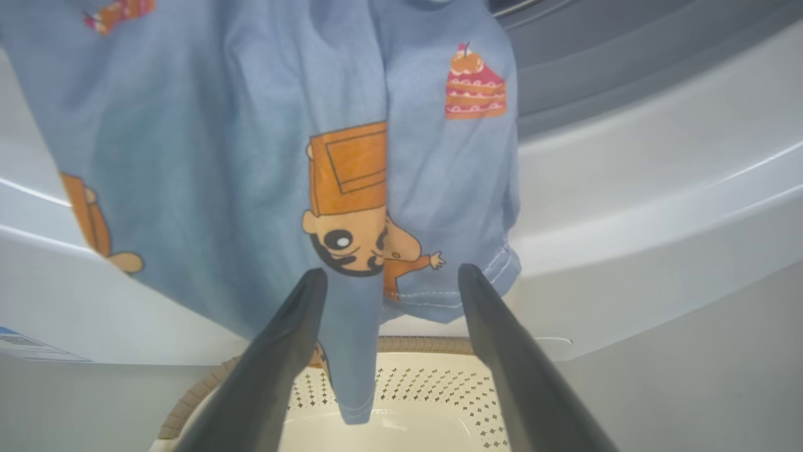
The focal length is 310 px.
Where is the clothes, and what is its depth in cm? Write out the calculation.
Pixel: (251, 157)
Edge pixels: (74, 212), (518, 212)
Size in pixels = 518 − 74 = 444 px
Physical size ≈ 13.9 cm
Depth = focal length × physical size / size in pixels = 310 × 13.9 / 444 = 9.7 cm
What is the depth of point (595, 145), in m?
0.122
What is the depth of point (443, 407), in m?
0.339
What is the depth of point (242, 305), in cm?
11.5
